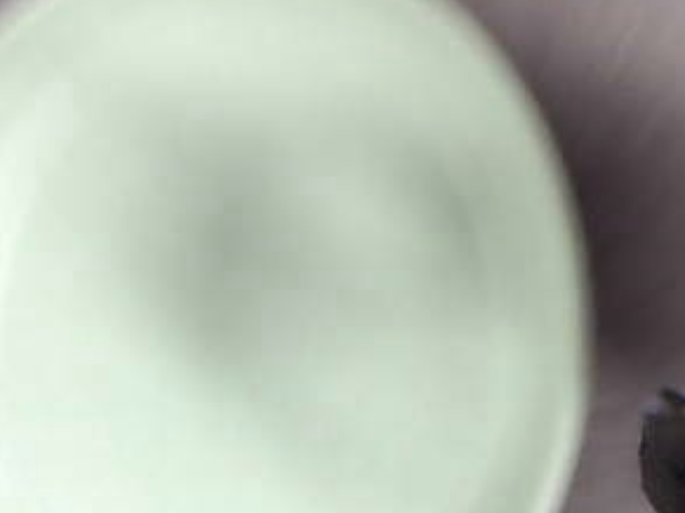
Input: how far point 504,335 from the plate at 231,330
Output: It's about 78 millimetres.
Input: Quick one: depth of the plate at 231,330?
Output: Close to 294 millimetres.
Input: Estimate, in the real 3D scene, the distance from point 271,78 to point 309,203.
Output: 36 millimetres or so.
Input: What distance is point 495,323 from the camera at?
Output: About 261 millimetres.
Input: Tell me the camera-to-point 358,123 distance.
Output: Around 279 millimetres.
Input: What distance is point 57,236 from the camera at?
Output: Depth: 315 millimetres.
